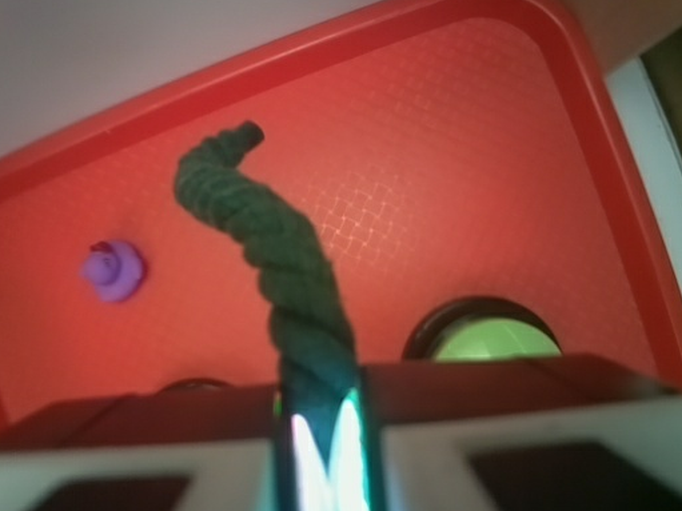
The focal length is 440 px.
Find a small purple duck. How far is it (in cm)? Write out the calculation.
Location: (115, 268)
Edge pixels: (94, 244), (132, 292)
Size in pixels = sqrt((132 - 94)^2 + (292 - 244)^2) = 61 px
Actual size ≈ 3.2 cm
Distance = focal length * actual size / size in pixels = 440 * 3.2 / 61 = 23.1 cm
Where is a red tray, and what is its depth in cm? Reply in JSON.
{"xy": [438, 122], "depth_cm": 24.0}
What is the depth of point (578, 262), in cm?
23.8
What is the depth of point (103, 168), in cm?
24.8
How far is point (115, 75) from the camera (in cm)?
21.3
